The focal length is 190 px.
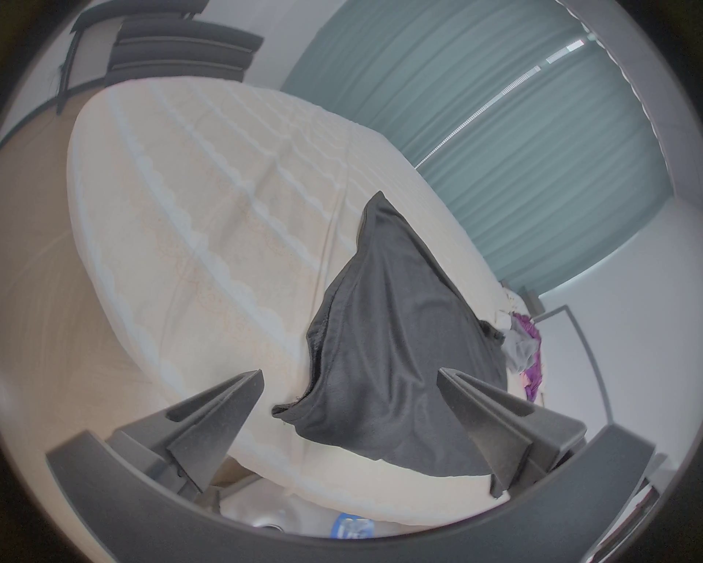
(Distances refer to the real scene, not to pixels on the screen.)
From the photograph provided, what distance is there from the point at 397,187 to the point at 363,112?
53.54 inches

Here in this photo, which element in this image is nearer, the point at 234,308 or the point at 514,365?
the point at 234,308

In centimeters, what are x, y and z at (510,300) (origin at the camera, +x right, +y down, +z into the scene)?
(121.3, 14.2, 117.0)

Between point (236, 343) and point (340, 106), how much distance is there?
1973 millimetres

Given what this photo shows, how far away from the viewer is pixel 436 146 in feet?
3.948

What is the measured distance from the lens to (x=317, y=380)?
124 millimetres

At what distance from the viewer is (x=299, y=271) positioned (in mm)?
171

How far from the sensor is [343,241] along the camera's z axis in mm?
234

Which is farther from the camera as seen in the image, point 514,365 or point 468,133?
point 468,133

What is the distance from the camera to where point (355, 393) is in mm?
137

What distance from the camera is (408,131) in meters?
1.221

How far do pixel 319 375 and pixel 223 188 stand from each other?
0.191 meters

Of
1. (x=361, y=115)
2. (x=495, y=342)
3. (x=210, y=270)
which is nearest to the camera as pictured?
(x=210, y=270)

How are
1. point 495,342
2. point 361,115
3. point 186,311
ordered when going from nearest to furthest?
point 186,311, point 495,342, point 361,115

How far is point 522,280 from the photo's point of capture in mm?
1445

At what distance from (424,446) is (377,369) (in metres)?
0.106

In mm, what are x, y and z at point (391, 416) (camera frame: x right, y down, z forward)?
(36, 118, 143)

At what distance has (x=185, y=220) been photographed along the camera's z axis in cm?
11.9

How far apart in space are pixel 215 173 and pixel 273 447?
247 millimetres

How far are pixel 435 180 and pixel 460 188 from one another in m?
0.210

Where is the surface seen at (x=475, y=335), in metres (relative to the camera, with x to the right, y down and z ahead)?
(0.277, 0.120, 0.367)

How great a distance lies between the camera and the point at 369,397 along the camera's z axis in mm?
142
